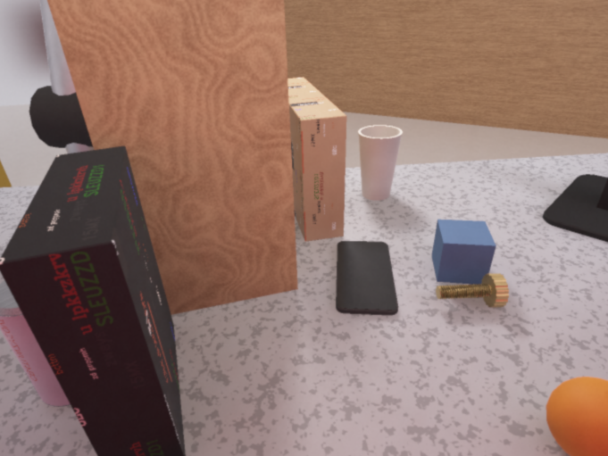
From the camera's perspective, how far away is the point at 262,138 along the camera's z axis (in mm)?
404

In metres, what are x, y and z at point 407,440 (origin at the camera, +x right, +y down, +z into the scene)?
(0.086, 0.177, 0.338)

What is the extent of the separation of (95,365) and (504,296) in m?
0.406

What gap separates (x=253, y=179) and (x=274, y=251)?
95 millimetres

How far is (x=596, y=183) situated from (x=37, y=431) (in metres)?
0.867

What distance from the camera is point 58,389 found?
0.354m

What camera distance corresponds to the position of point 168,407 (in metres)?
0.287

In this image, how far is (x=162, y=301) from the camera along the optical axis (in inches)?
15.29

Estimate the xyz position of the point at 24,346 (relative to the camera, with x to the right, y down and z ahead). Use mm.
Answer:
(-232, 99, 325)

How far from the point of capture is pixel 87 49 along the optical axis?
0.326 meters

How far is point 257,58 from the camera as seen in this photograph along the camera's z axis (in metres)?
0.367

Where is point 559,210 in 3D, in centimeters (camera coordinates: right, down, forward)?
(39.3, -2.7, 64.5)

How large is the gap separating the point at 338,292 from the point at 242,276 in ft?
0.386

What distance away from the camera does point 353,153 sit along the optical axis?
9.533 feet

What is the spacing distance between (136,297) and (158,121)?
0.187 m

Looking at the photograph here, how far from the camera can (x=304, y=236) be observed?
0.608 metres

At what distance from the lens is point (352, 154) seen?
2.891 meters

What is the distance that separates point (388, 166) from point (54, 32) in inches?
20.67
